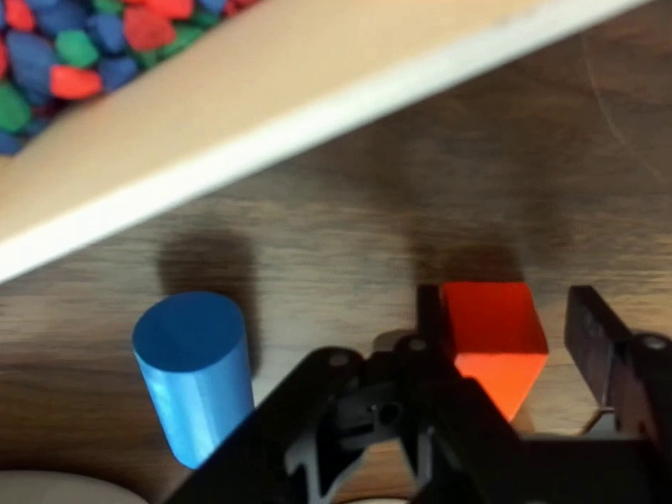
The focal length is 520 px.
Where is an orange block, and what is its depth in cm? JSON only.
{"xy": [495, 319], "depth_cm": 15.8}
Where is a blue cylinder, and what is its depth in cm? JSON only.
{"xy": [193, 376], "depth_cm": 14.0}
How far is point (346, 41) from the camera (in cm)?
6.0
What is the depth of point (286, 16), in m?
0.08
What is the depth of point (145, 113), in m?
0.07
